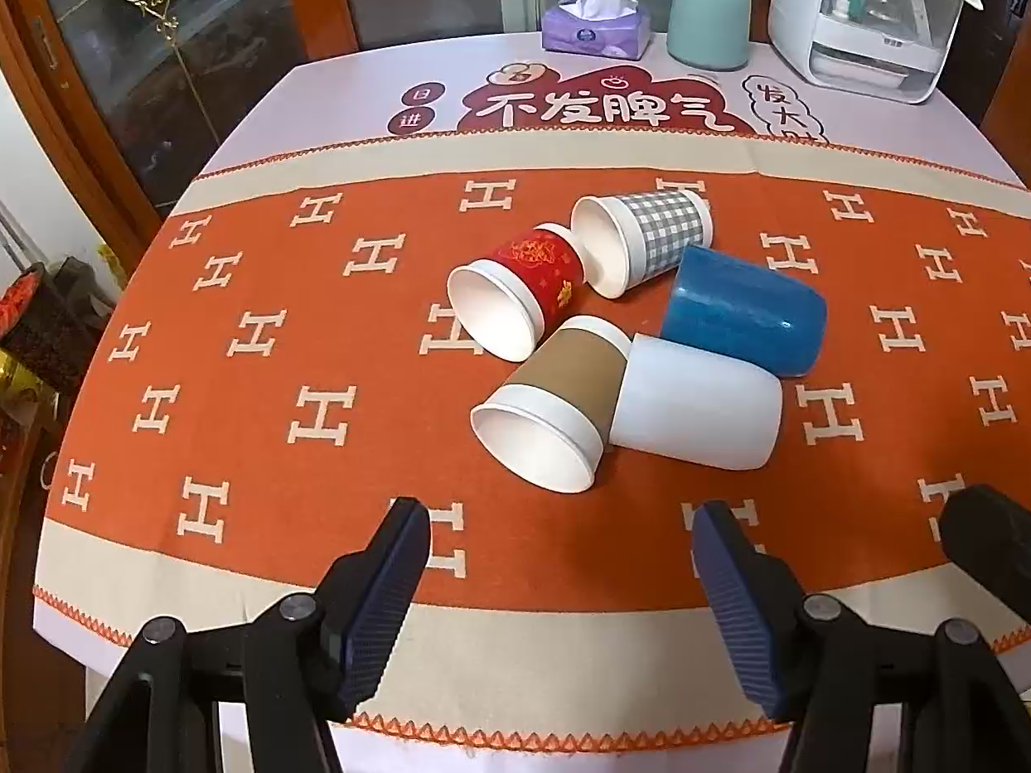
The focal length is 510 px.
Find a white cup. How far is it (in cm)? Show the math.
Pixel: (698, 406)
Edge pixels: (687, 461), (711, 352)
Size in pixels = √((711 − 687)² + (461 − 352)²) = 112 px
True size ≈ 6.2 cm
Distance = focal length × true size / size in pixels = 510 × 6.2 / 112 = 28.2 cm
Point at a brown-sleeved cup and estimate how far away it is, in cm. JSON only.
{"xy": [545, 421], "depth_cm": 24.7}
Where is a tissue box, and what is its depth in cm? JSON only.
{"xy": [624, 36], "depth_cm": 56.7}
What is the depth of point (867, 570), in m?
0.260
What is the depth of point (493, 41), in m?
0.650
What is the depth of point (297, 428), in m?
0.321
